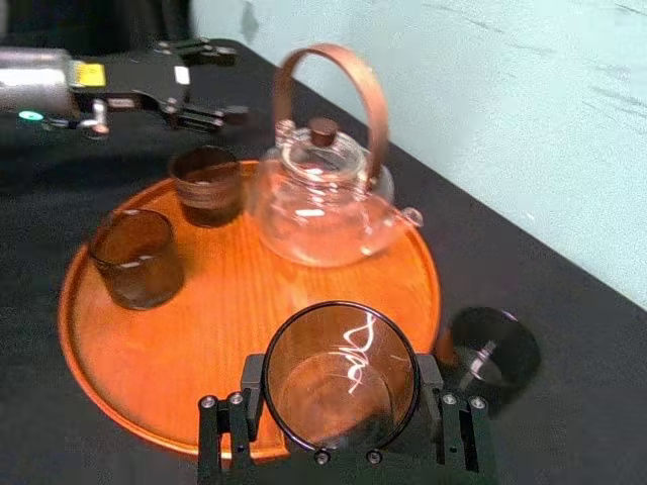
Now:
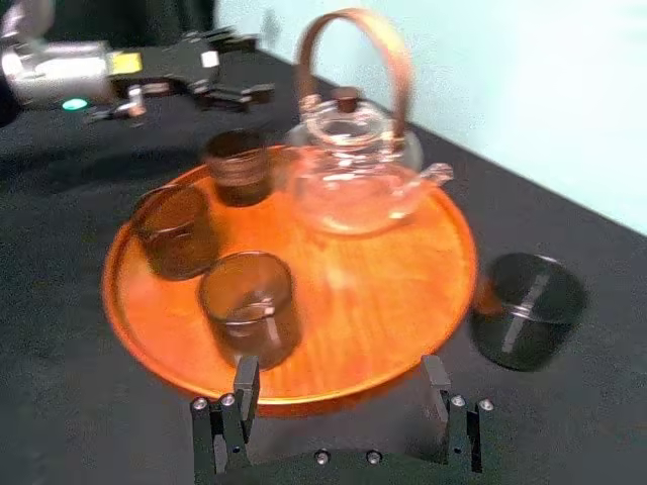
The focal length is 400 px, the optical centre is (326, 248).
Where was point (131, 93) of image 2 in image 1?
[95, 108]
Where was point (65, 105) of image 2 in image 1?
[22, 114]
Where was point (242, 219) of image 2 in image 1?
[209, 242]
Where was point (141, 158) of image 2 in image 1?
[102, 163]
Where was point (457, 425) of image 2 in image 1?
on the gripper
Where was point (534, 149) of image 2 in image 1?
[502, 183]
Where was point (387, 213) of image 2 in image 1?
[357, 249]
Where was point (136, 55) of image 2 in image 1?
[101, 66]
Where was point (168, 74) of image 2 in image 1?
[136, 89]
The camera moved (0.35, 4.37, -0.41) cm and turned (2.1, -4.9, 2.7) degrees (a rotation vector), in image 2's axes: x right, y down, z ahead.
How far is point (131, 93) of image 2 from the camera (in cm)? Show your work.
In image 1: (95, 108)
Lens distortion: small
Without the rotation = (95, 108) rotated by (-2.1, 4.9, -2.7) degrees = (135, 140)
Disparity in y = 140 − 93 = 47 px
Pixels from centre = 140 − 248 = -108 px
Depth = (focal length × move down − pixels from centre × move ahead) / disparity = (400 × 4.37 − (-108) × (-0.41)) / 47 = (1748 − 44.28) / 47 = 1703.72 / 47 = 36.2 cm
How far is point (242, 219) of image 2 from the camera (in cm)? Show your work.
In image 1: (209, 242)
Lens distortion: small
Without the rotation = (209, 242) rotated by (-2.1, 4.9, -2.7) degrees = (245, 261)
Disparity in y = 261 − 219 = 42 px
Pixels from centre = 261 − 248 = 13 px
Depth = (focal length × move down − pixels from centre × move ahead) / disparity = (400 × 4.37 − 13 × (-0.41)) / 42 = (1748 − (-5.33)) / 42 = 1753.33 / 42 = 41.7 cm
